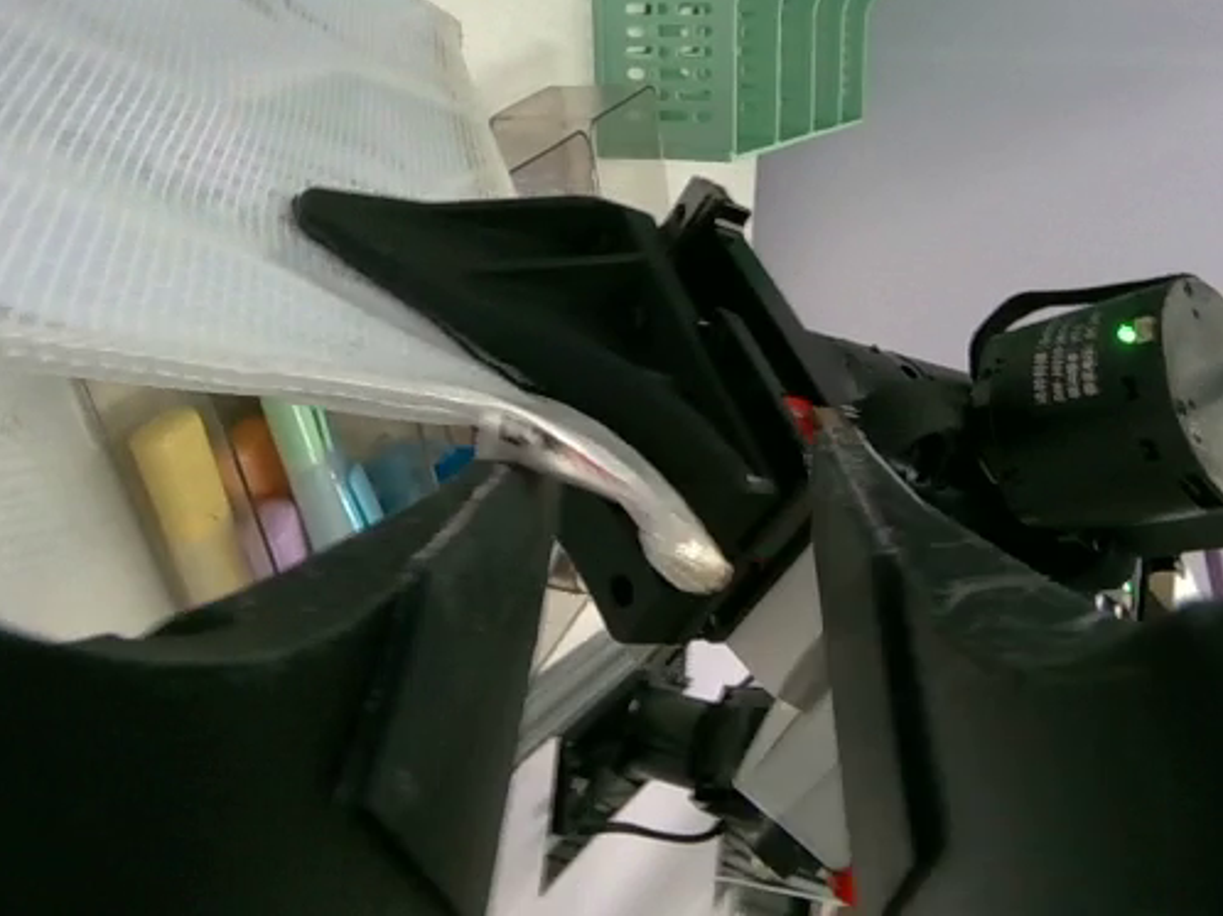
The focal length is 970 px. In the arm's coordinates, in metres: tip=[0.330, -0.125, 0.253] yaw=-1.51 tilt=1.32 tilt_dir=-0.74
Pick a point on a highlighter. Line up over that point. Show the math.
Highlighter: at (180, 472)
Going straight down, the gripper lands at: (316, 409)
Gap right in the image ≈ 0.088 m (measured parallel to the ground, though from here the point appears left of the landing spot)
Gap up in the image ≈ -0.051 m
Image right, in the arm's axes = (cos(yaw), sin(yaw)) = (cos(-1.51), sin(-1.51)) = (0.061, -0.998)
Image up, in the arm's axes = (-sin(yaw), cos(yaw)) = (0.998, 0.061)
Move = gap right × image right + gap up × image up = 0.088 × (0.061, -0.998) + (-0.051) × (0.998, 0.061) = (-0.046, -0.091) m
Target = tip + move = (0.330, -0.125) + (-0.046, -0.091) = (0.284, -0.216) m
Distance to move = √((-0.046)² + (-0.091)²) = 0.102 m
Lined up already (within 0.02 m)? 0.102 ≥ 0.02, so no
